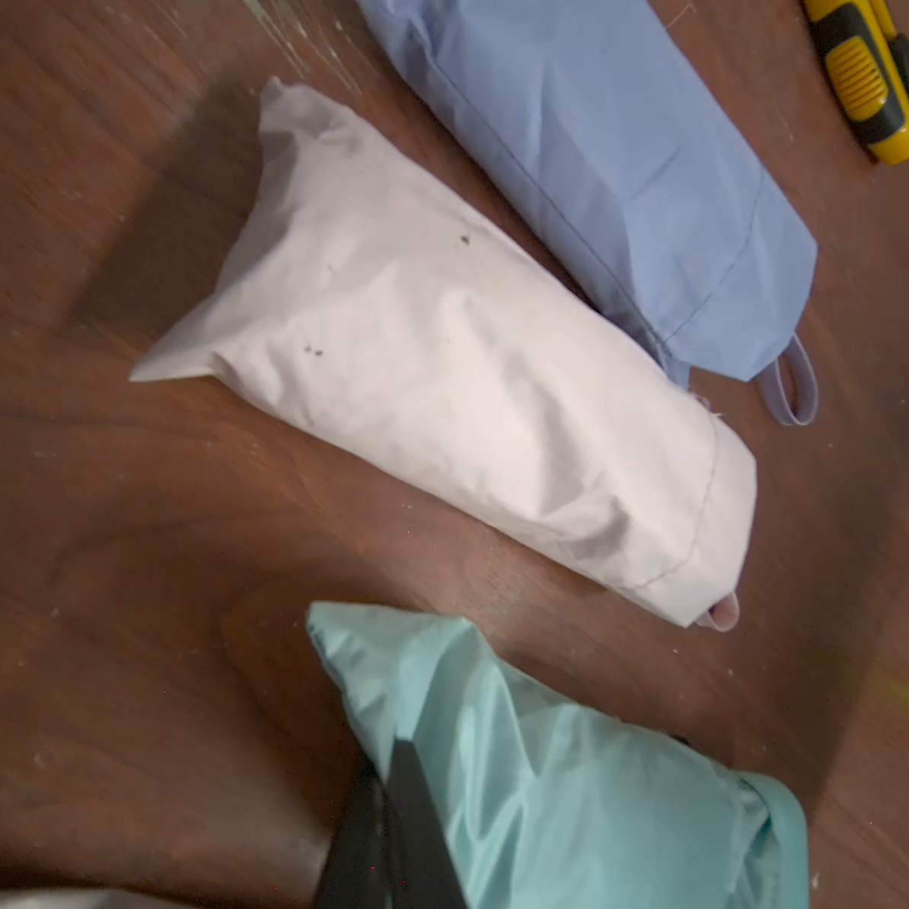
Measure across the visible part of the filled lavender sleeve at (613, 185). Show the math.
Physical span ~ 7.2 cm
Opposite edges: (544, 244), (715, 99)
Apparent span = sqrt((715 - 544)**2 + (244 - 99)**2) = 224 px
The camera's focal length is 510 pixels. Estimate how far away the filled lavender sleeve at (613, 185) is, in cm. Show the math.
Distance = focal length * physical span / apparent span = 510 * 7.2 / 224 = 16.4 cm
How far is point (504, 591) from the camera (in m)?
0.17
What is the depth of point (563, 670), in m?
0.18
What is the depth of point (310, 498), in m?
0.14
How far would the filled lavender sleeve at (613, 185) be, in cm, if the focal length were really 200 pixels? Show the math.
Distance = focal length * physical span / apparent span = 200 * 7.2 / 224 = 6.4 cm
